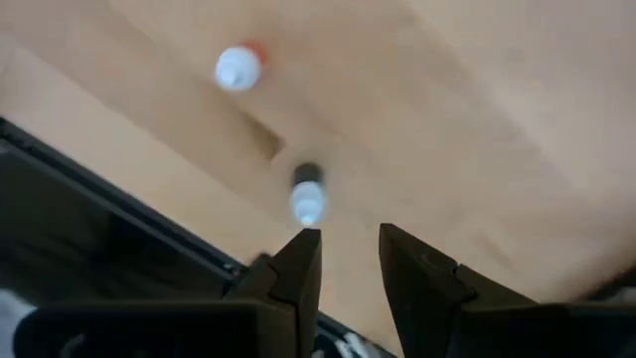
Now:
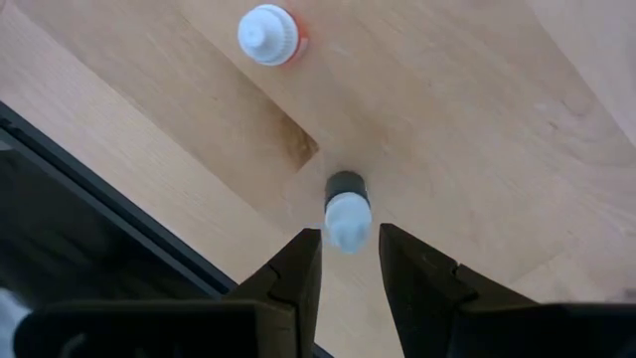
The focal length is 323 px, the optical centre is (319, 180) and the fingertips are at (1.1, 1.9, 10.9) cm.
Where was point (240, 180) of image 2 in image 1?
[224, 173]
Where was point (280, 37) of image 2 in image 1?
[248, 70]
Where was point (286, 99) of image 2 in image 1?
[258, 110]
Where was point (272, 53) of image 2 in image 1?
[244, 81]
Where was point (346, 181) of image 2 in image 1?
[309, 172]
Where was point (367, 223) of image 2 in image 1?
[325, 202]
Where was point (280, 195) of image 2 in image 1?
[257, 182]
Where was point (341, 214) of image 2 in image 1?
[305, 196]
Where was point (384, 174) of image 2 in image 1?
[338, 162]
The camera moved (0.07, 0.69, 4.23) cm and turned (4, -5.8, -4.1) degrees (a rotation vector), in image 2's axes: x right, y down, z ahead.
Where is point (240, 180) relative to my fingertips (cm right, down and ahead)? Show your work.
Same point in image 1: (224, 173)
Lens distortion: small
Corrected for the turn = (224, 173) rotated by (-4, 5.8, 4.1) degrees = (259, 190)
Disparity in x = 259 − 240 = 19 px
Pixels from centre = 259 − 319 = -60 px
Depth = (focal length × move right − pixels from centre × move ahead) / disparity = (323 × 0.07 − (-60) × 4.23) / 19 = (22.61 − (-253.8)) / 19 = 276.41 / 19 = 14.5 cm
Right of the camera = (x − centre x) × depth / focal length = (240 − 319) × 14.5 / 323 = -3.5 cm
Down from the camera = (y − centre y) × depth / focal length = (180 − 180) × 14.5 / 323 = 0.0 cm
Offset = (right, down, depth) − fingertips = (-3.5, 0.0, 14.5) − (1.1, 1.9, 10.9) = (-4.6, -1.9, 3.6) cm
Is that point where the fingertips would close? no
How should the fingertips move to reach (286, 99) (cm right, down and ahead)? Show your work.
Same point in image 1: (258, 110)
Lens distortion: small
Corrected for the turn = (258, 110) rotated by (-4, 5.8, 4.1) degrees = (296, 131)
Disparity in y = 131 − 99 = 32 px
Pixels from centre = 131 − 180 = -49 px
Depth = (focal length × move down − pixels from centre × move ahead) / disparity = (323 × 0.69 − (-49) × 4.23) / 32 = (222.87 − (-207.27)) / 32 = 430.14 / 32 = 13.4 cm
Right of the camera = (x − centre x) × depth / focal length = (286 − 319) × 13.4 / 323 = -1.4 cm
Down from the camera = (y − centre y) × depth / focal length = (99 − 180) × 13.4 / 323 = -3.4 cm
Offset = (right, down, depth) − fingertips = (-1.4, -3.4, 13.4) − (1.1, 1.9, 10.9) = (-2.5, -5.3, 2.5) cm
Is that point where the fingertips would close? no
